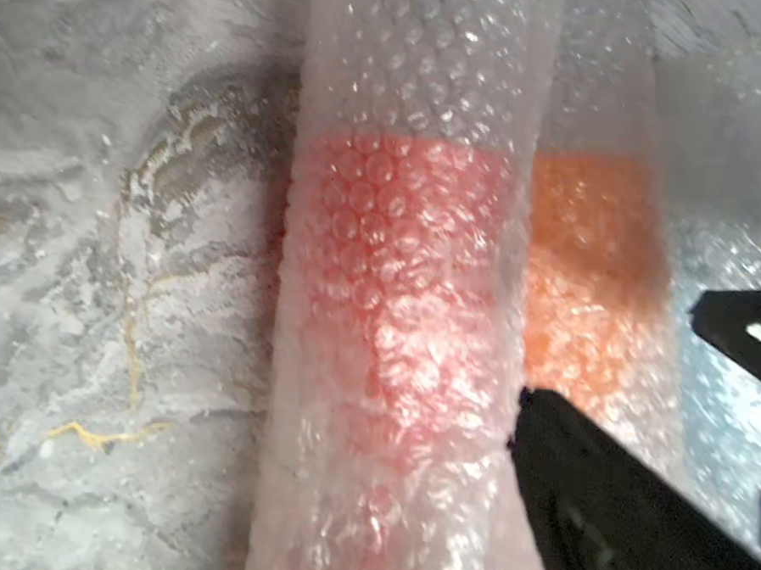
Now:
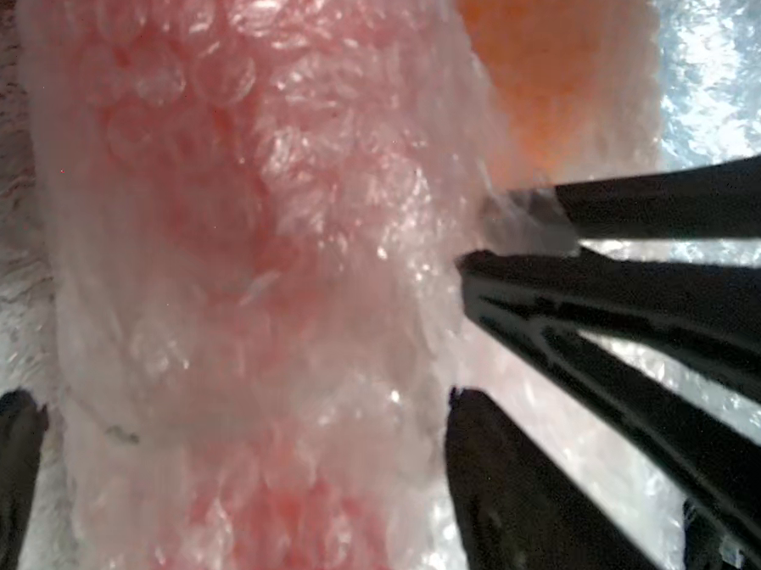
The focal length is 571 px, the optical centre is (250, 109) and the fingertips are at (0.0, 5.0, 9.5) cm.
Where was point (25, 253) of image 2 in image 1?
[265, 384]
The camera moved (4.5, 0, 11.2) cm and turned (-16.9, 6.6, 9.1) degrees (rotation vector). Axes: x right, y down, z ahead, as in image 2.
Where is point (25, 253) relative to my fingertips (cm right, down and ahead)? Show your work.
Match in image 1: (265, 384)
Lens distortion: small
Corrected for the turn = (265, 384) rotated by (16.9, -6.6, -9.1) degrees = (227, 198)
Parallax in x = 227 - 25 = 202 px
Pixels from centre = 227 - 250 = -23 px
Depth = (focal length * move right - pixels from centre * move ahead) / parallax = (571 * 4.5 - (-23) * 11.2) / 202 = (2569.5 - (-257.6)) / 202 = 2827.1 / 202 = 14.0 cm
Right of the camera ~ -5.5 cm
Down from the camera ~ 3.3 cm
From the fingertips = (right, down, depth) - fingertips = (-5.5, 3.3, 14.0) - (0.0, 5.0, 9.5) = (-5.5, -1.7, 4.5) cm
Would the fingertips close on that exact spot? no
